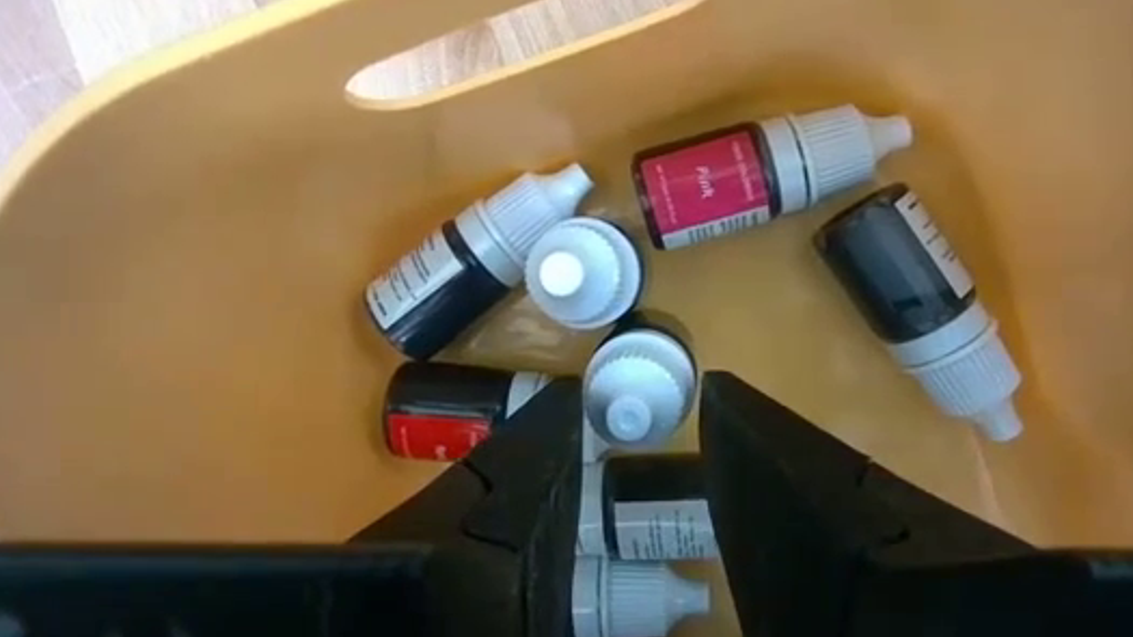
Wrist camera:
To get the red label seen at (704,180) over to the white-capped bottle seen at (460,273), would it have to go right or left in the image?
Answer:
Left.
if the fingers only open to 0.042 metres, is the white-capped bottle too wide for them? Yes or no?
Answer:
No.
